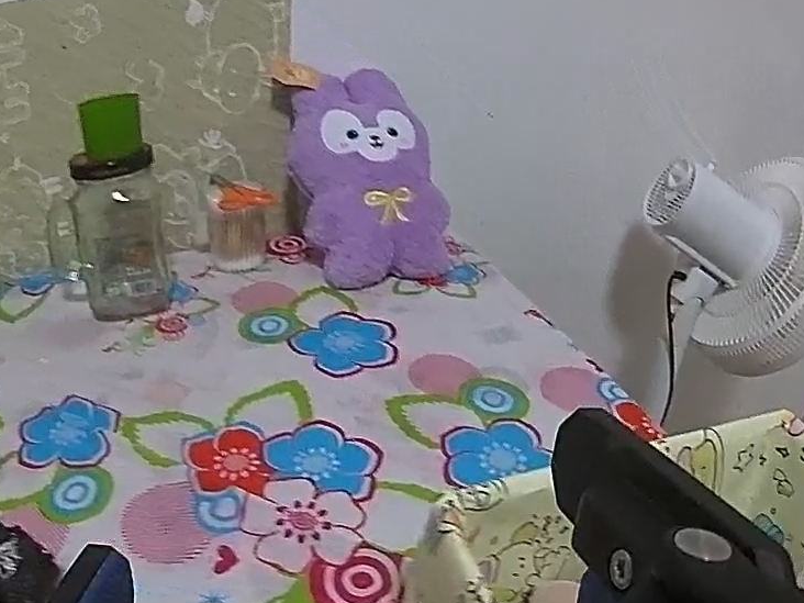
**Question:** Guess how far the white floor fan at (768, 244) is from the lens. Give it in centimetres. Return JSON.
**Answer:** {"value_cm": 67.3}

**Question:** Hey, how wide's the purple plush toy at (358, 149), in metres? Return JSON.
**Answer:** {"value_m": 0.119}

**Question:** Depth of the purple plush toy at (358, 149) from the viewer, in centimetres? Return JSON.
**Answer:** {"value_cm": 58.5}

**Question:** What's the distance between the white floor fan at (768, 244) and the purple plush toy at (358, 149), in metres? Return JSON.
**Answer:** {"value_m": 0.491}

